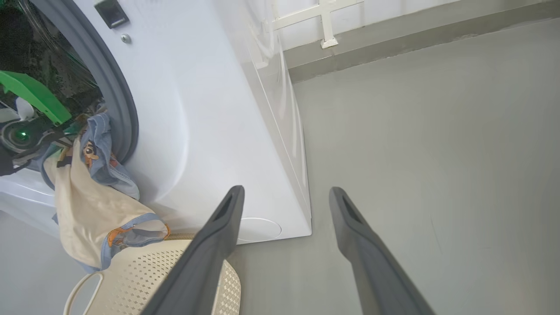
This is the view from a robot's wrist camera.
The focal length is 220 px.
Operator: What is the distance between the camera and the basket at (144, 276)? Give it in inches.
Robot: Maybe 16.7 inches.
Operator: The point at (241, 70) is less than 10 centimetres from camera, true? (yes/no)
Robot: no
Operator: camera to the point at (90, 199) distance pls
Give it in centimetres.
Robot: About 27.5 centimetres from the camera.
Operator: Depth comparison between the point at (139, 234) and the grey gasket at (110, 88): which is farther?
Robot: The point at (139, 234), I'd say.
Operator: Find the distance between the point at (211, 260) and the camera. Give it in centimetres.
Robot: 6.5 centimetres, roughly.
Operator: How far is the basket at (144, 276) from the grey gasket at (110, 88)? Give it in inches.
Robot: Roughly 15.3 inches in a straight line.
